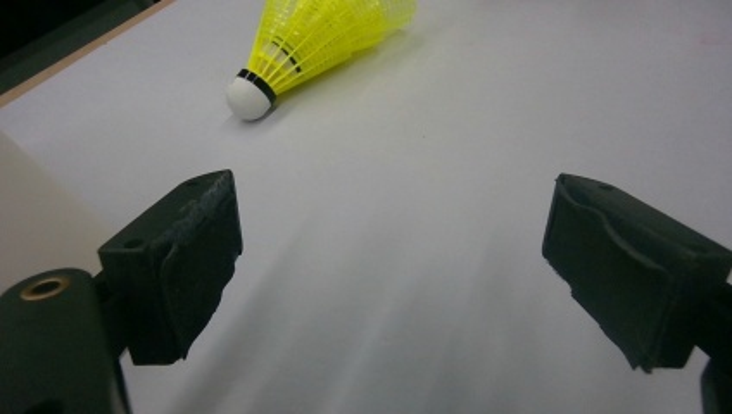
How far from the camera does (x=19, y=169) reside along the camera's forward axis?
128mm

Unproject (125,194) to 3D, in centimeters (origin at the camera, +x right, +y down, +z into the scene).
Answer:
(-13.8, -0.8, 21.3)

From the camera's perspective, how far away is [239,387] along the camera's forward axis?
0.429 feet

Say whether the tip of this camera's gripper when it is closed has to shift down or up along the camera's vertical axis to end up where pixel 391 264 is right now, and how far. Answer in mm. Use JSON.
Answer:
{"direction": "down", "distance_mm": 28}

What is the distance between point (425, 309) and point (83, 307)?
4.12 inches

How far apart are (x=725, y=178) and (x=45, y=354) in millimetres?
215

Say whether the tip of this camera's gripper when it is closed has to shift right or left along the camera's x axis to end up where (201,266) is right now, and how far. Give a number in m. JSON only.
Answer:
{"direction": "left", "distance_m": 0.041}

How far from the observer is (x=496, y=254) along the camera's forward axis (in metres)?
0.146

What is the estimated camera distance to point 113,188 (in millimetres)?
218

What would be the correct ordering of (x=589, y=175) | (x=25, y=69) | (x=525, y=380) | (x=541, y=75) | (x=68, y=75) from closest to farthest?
(x=525, y=380), (x=589, y=175), (x=541, y=75), (x=68, y=75), (x=25, y=69)

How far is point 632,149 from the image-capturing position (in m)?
0.168

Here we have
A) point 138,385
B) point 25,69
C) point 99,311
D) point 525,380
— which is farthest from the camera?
point 25,69

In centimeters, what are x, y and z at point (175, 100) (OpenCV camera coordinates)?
(-14.0, -7.8, 27.4)

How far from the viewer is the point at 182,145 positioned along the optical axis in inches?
9.24

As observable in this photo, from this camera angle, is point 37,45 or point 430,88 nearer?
point 430,88

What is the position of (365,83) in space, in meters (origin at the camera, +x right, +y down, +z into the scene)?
(-0.001, -0.080, 0.243)

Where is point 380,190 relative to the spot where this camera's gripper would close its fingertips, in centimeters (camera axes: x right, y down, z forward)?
(0.2, -0.3, 7.1)

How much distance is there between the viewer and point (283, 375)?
0.429 feet

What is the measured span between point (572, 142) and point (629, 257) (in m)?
0.124

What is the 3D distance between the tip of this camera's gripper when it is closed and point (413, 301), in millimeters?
53

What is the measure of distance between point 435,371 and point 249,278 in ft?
0.279

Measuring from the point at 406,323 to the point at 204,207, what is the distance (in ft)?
0.273

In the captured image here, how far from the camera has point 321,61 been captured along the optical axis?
0.788 feet

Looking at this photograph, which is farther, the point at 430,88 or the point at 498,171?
the point at 430,88

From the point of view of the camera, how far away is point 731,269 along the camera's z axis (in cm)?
6.2

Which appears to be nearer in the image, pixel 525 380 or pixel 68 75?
pixel 525 380

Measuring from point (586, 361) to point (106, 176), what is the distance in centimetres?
26.2
